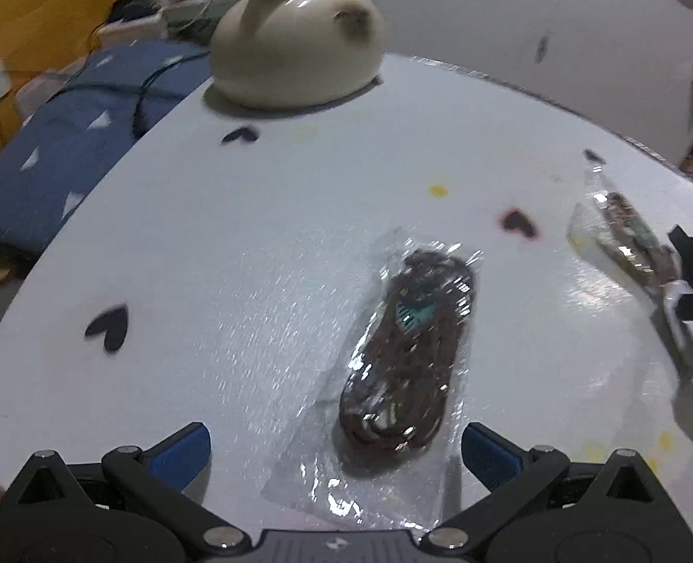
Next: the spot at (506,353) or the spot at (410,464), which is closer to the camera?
The spot at (410,464)
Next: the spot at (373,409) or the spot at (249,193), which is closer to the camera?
The spot at (373,409)
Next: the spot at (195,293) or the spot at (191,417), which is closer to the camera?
The spot at (191,417)
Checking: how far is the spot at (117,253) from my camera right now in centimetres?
Approximately 20.8cm
